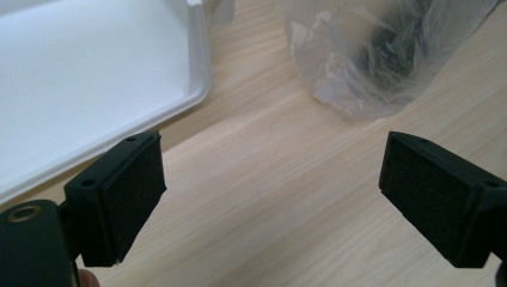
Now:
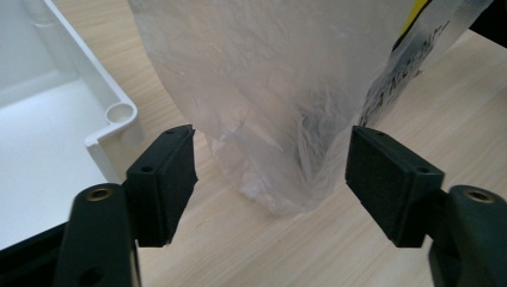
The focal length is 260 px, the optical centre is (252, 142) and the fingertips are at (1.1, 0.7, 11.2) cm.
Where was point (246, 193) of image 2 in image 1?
[320, 98]
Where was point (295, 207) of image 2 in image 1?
[375, 112]
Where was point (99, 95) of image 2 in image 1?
out of view
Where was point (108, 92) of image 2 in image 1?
out of view
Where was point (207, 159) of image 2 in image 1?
[284, 61]
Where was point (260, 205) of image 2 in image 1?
[333, 111]
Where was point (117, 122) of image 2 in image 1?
out of view
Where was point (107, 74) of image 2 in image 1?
out of view
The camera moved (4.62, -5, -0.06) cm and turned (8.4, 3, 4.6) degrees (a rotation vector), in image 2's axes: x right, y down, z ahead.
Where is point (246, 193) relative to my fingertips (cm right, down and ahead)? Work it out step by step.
Match in image 1: (320, 98)
Lens distortion: small
With the camera's turn undone = (320, 98) rotated by (-8.4, -3, -4.6) degrees = (303, 132)
Disparity in y = 132 − 193 = -61 px
Pixels from centre = 132 − 142 = -10 px
Depth = (focal length × move down − pixels from centre × move ahead) ÷ disparity = (260 × (-5) − (-10) × (-0.06)) ÷ (-61) = (-1300 − 0.6) ÷ (-61) = -1300.6 ÷ (-61) = 21.3 cm
Right of the camera = (x − centre x) × depth ÷ focal length = (246 − 252) × 21.3 ÷ 260 = -0.5 cm
Down from the camera = (y − centre y) × depth ÷ focal length = (193 − 142) × 21.3 ÷ 260 = 4.2 cm
Offset = (right, down, depth) − fingertips = (-0.5, 4.2, 21.3) − (1.1, 0.7, 11.2) = (-1.6, 3.5, 10.1) cm
Would the fingertips close on that exact spot? no
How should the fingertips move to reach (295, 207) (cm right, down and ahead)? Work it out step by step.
Match in image 1: (375, 112)
Lens distortion: small
With the camera's turn undone = (375, 112) rotated by (-8.4, -3, -4.6) degrees = (357, 142)
Disparity in y = 142 − 207 = -65 px
Pixels from centre = 142 − 142 = 0 px
Depth = (focal length × move down − pixels from centre × move ahead) ÷ disparity = (260 × (-5) − 0 × (-0.06)) ÷ (-65) = (-1300 − 0) ÷ (-65) = -1300 ÷ (-65) = 20.0 cm
Right of the camera = (x − centre x) × depth ÷ focal length = (295 − 252) × 20.0 ÷ 260 = 3.3 cm
Down from the camera = (y − centre y) × depth ÷ focal length = (207 − 142) × 20.0 ÷ 260 = 5.0 cm
Offset = (right, down, depth) − fingertips = (3.3, 5.0, 20.0) − (1.1, 0.7, 11.2) = (2.2, 4.3, 8.8) cm
Would the fingertips close on that exact spot? no
